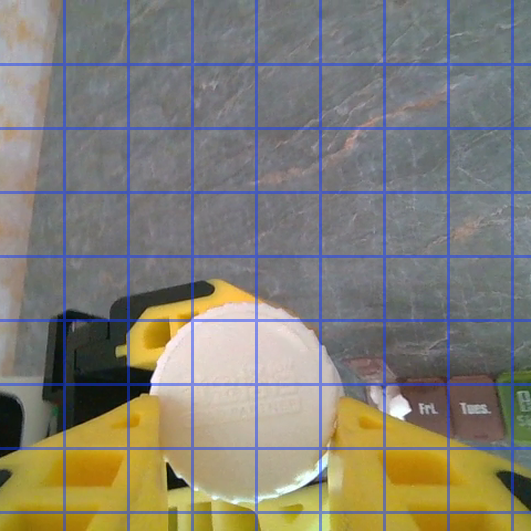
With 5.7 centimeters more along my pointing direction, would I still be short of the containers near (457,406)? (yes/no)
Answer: yes
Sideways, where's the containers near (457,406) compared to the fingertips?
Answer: right: 13.1 centimeters
